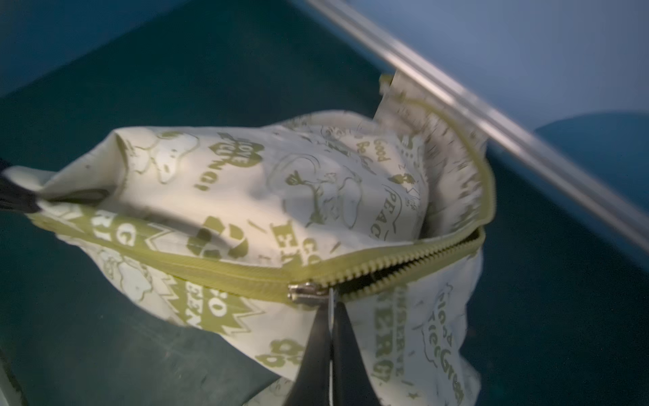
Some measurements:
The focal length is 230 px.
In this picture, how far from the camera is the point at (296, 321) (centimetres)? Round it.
It's roughly 11 cm from the lens.
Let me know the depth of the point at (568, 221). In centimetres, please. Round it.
41 cm from the camera.
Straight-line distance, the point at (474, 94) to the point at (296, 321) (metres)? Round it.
Best guess: 0.46 m.
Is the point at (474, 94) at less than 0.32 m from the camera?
no
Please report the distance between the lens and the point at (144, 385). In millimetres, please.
The camera is 284 mm from the point at (144, 385).
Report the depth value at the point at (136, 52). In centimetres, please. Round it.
That's 48 cm.
